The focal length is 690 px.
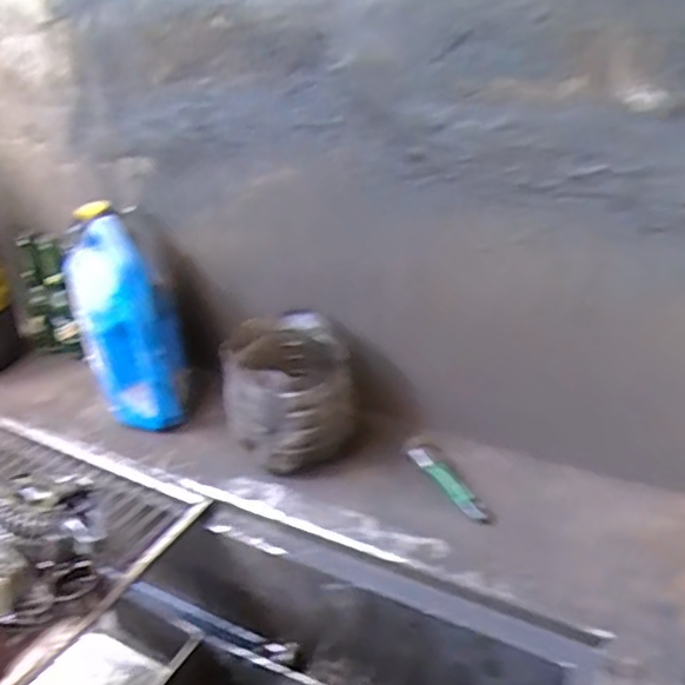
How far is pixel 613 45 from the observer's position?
65.0 centimetres

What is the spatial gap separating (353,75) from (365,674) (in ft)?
2.349

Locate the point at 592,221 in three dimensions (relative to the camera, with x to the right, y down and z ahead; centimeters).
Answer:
(26.2, -12.6, 72.8)

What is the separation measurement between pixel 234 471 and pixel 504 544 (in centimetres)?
36.3

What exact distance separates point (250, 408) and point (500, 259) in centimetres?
35.9

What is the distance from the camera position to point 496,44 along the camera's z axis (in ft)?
2.297

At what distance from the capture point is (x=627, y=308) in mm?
753

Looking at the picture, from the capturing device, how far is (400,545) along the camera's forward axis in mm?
803

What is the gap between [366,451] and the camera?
0.936 meters

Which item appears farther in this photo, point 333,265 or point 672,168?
point 333,265

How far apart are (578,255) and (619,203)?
0.070m

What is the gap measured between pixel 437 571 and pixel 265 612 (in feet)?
0.849

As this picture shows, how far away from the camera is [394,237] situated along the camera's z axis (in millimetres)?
852

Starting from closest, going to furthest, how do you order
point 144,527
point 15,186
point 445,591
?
point 445,591, point 144,527, point 15,186

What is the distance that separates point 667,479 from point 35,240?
3.236 ft

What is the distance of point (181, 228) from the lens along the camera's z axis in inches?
39.92

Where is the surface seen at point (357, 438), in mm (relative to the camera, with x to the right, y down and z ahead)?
(20, 130, 943)

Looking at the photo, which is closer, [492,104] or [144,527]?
[492,104]

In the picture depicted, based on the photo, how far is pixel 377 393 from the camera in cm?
93.3

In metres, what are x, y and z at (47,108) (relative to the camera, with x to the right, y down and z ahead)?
(-0.442, -0.350, 1.041)

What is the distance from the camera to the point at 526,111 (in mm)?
718

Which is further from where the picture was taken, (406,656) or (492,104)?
(406,656)

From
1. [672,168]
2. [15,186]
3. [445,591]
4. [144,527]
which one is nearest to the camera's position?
[672,168]
